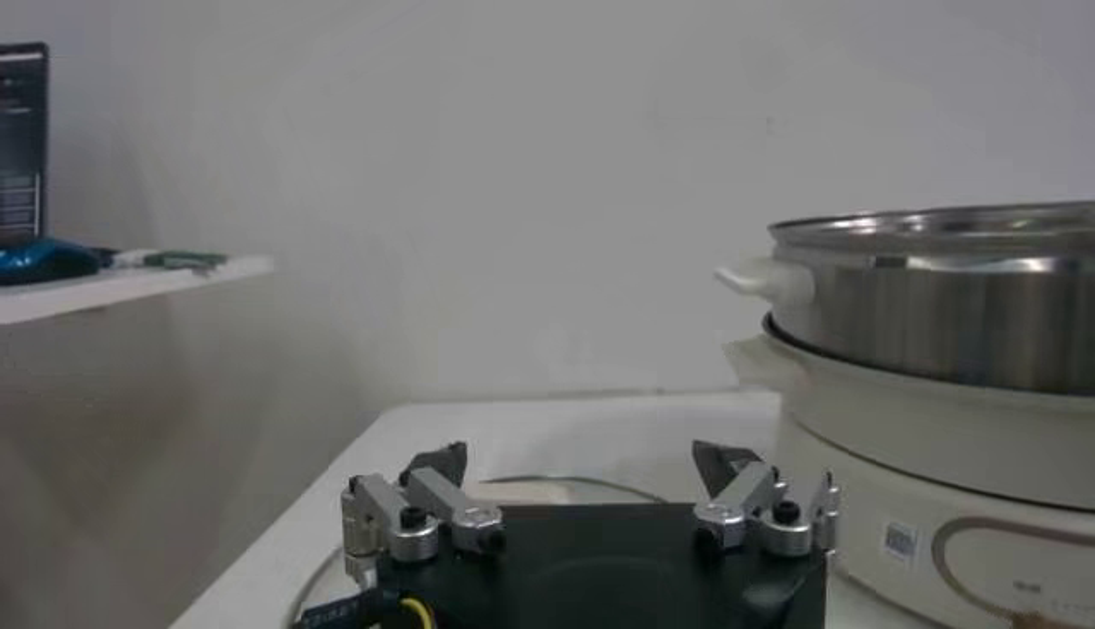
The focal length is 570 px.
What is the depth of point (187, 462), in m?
0.807
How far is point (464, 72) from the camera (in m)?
0.662
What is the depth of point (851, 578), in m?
0.339
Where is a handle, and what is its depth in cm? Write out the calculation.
Location: (777, 281)
Opposite edges: (721, 282), (813, 282)
Size in the image = 813 - 721 = 92 px
Physical size ≈ 5.4 cm
Distance = focal length × physical size / size in the image = 570 × 5.4 / 92 = 33.5 cm
